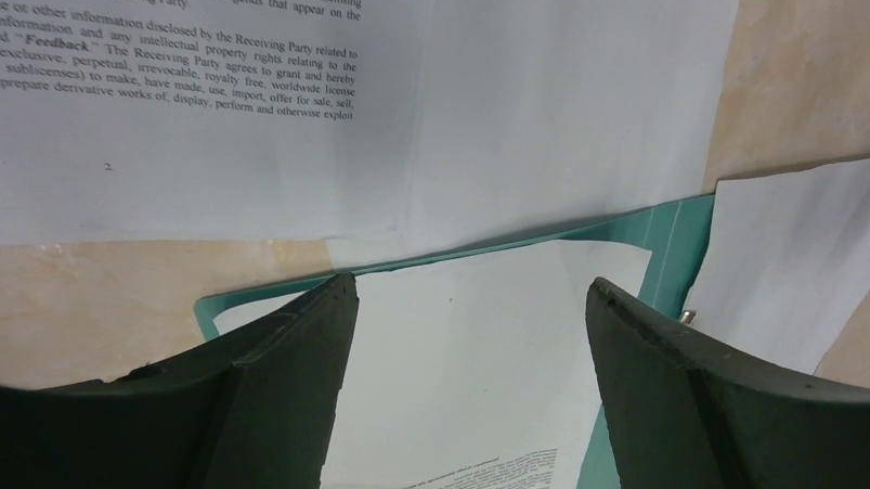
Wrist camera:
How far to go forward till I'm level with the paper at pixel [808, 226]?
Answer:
Around 13.4 cm to go.
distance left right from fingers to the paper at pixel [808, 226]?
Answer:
That's 24.4 cm to the right.
